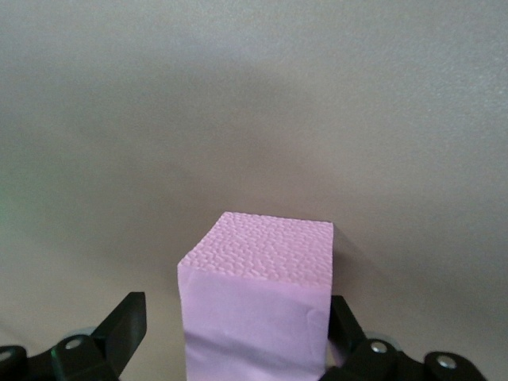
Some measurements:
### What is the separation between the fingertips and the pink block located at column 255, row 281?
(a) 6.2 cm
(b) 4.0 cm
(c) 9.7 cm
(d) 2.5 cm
(a) 6.2 cm

